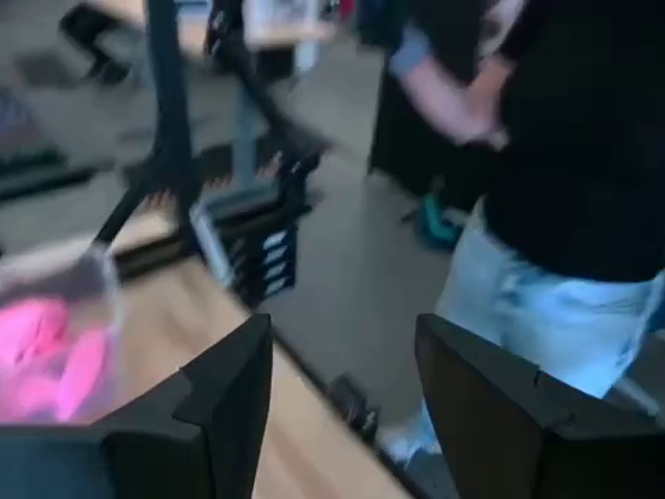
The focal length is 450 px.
Depth reading at pixel (421,255), in inches? Answer in JSON.
Answer:
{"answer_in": 95.8}
Check whether the distance from the camera to pixel (500,173) exceeds 20 inches. Answer in JSON.
Answer:
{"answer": true}
Report the depth value at pixel (306,397). Answer in inches. Answer in JSON.
Answer:
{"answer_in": 24.1}
Find the distance between pixel (68,399) and the camera. Answer in inches. Answer in JSON.
Answer:
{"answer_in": 20.4}
